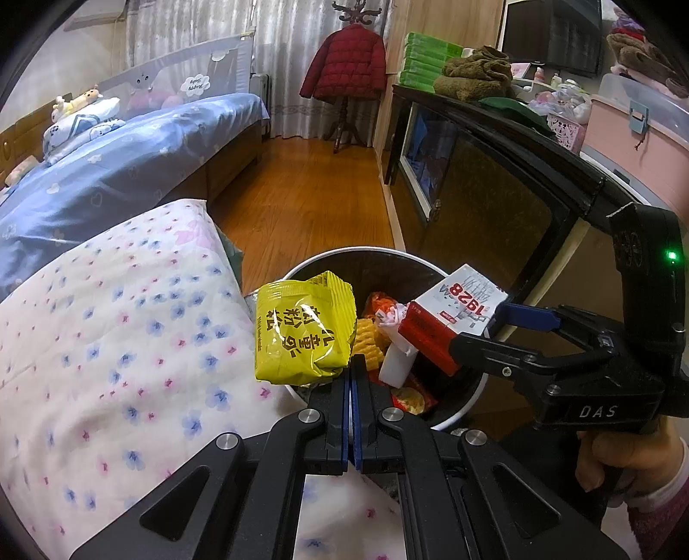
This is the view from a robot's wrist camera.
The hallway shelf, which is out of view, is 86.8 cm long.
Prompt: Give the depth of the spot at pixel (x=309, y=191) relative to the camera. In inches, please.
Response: 53.3

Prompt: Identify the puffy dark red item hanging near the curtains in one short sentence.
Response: It is a padded jacket.

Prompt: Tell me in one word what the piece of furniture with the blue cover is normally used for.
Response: Sleeping

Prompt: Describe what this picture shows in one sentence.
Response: A gripper holds a yellow packet over a round container of assorted items in a bedroom, while a second hand-held gripper holds a red and white box.

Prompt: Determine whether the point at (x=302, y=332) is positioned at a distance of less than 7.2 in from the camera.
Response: yes

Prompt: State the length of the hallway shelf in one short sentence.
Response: The hallway shelf is 86.8 cm long.

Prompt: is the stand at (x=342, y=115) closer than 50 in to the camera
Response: no

